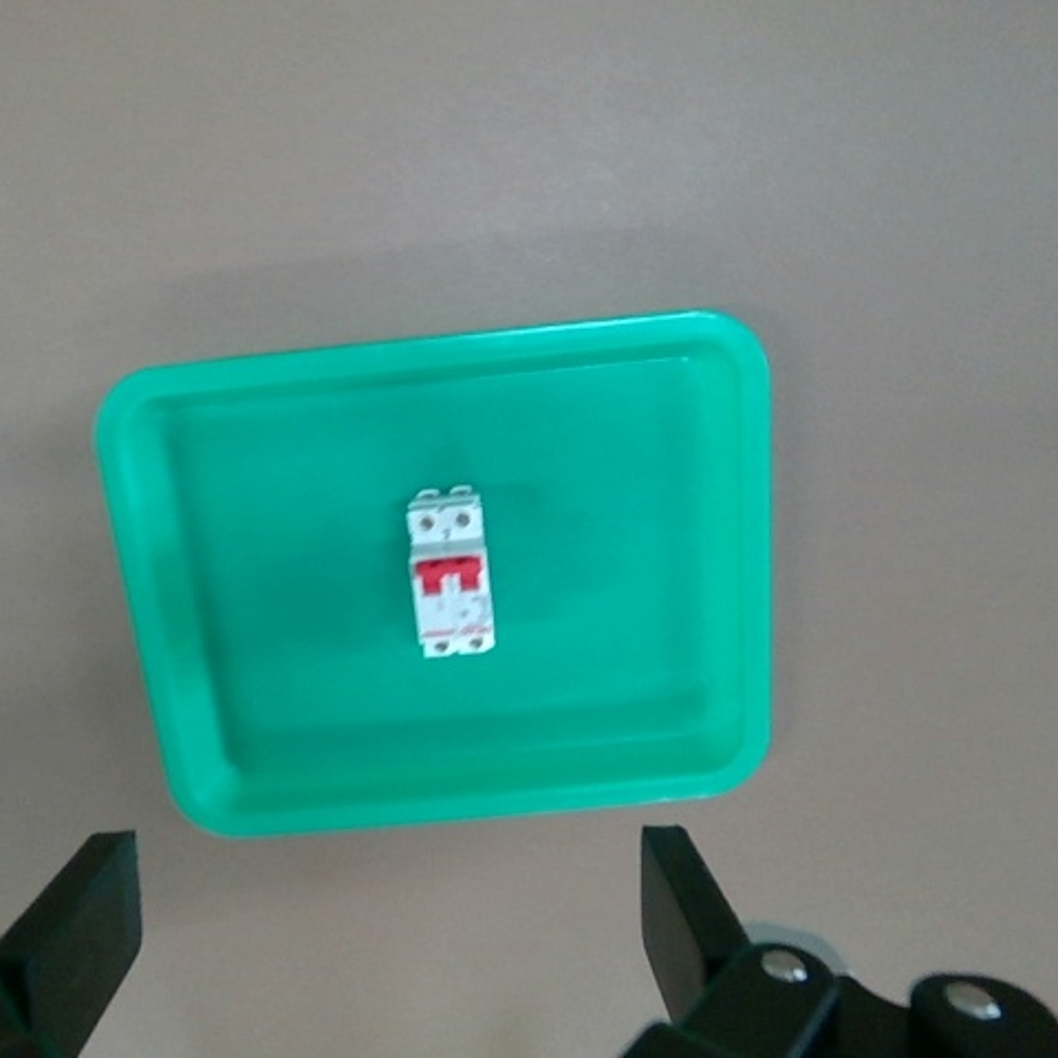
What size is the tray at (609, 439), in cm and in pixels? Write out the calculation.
True span ~ 33.4 cm
Edge pixels: (131, 610), (767, 547)
Span in pixels = sqrt((767 - 131)**2 + (610 - 547)**2) = 639 px
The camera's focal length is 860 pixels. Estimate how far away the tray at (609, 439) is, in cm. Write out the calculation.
Depth = focal length * true span / span in pixels = 860 * 33.4 / 639 = 45.0 cm
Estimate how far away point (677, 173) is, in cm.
41.0
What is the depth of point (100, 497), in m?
0.457
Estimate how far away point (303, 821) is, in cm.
48.3
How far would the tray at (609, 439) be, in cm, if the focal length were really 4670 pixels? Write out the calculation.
Depth = focal length * true span / span in pixels = 4670 * 33.4 / 639 = 244.1 cm
